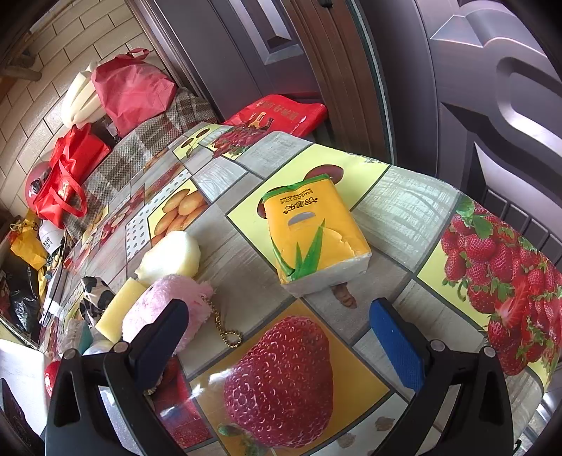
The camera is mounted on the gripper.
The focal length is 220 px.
Give a pixel on a yellow tissue pack, and its distance along the optical axis in mm. Answer 'can't see it' if you can't see it.

(312, 235), 117 millimeters

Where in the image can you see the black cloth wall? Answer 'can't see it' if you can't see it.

can't see it

Quick one: depth of point (171, 319), in mm?

79 millimeters

Give me the depth of point (337, 164). In mm, please.

192 millimeters

